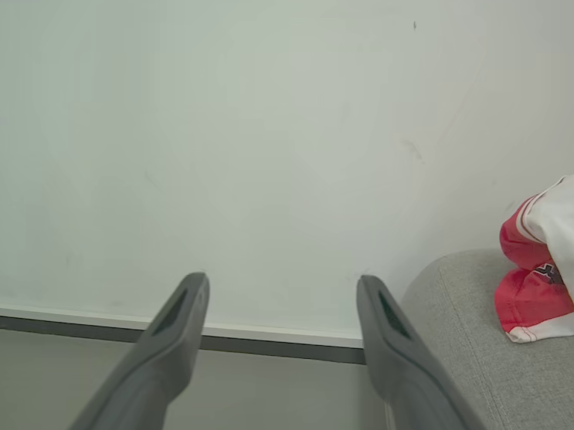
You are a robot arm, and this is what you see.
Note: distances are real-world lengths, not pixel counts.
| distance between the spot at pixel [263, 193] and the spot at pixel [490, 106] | 35 cm. |
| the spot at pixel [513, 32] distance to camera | 51 cm. |
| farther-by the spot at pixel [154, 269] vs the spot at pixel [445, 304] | 32 cm. |
